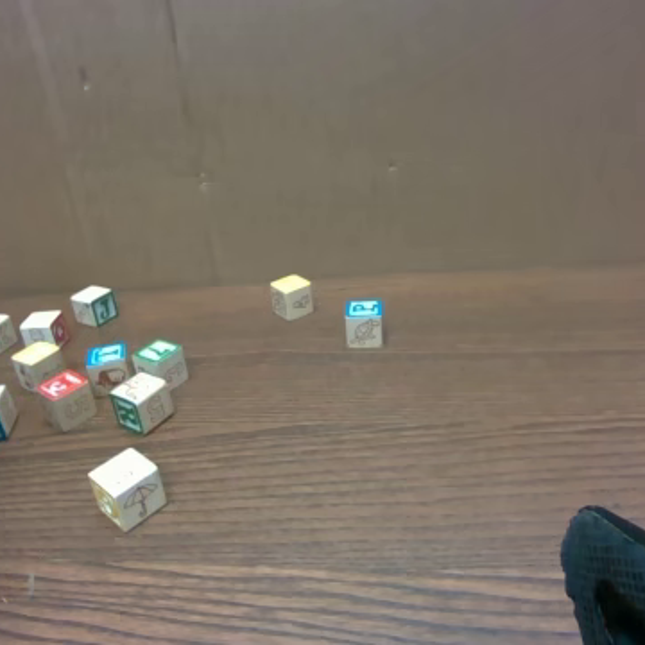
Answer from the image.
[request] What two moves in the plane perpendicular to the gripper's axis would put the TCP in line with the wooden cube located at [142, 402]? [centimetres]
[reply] Left by 10.3 centimeters, down by 15.0 centimeters
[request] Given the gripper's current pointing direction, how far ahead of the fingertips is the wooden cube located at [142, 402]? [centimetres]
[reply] 27.4 centimeters
